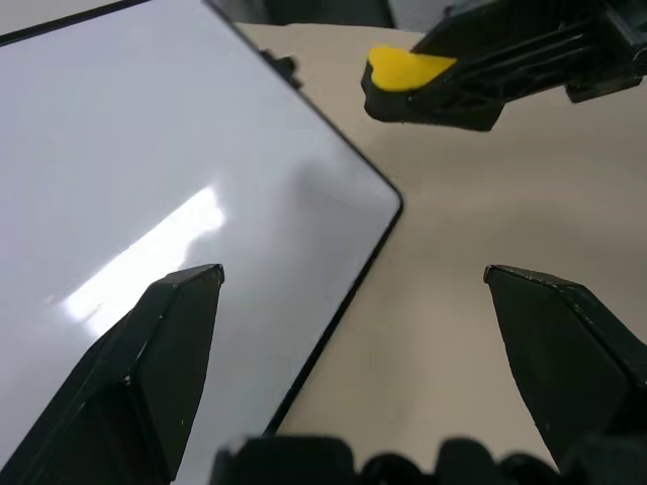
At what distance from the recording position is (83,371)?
6.0 cm

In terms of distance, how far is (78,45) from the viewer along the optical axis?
189mm

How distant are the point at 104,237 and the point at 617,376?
168 millimetres

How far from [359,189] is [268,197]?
0.218 ft

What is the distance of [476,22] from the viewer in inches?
6.87

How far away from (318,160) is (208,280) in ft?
0.540

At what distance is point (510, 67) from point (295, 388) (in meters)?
0.159

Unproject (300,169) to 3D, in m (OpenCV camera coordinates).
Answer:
(-0.014, -0.044, 0.235)

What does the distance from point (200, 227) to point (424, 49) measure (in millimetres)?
135

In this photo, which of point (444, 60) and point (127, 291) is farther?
point (444, 60)

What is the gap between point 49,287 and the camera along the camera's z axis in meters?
0.143

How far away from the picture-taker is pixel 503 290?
0.098 m

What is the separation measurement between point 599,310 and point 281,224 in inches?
6.26

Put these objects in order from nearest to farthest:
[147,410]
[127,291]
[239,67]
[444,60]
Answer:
[147,410]
[127,291]
[444,60]
[239,67]

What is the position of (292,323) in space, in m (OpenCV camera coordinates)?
(-0.015, 0.038, 0.190)

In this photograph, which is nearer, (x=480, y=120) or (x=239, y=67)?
(x=480, y=120)

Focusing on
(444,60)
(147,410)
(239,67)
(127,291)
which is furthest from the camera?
(239,67)

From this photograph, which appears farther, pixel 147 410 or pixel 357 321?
pixel 357 321

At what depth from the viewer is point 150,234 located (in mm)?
170

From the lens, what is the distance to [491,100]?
0.531 feet

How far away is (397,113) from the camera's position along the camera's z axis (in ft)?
0.609

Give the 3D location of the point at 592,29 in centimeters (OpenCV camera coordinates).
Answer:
(9.6, -7.7, 14.1)

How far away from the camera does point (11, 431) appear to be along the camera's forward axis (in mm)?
122
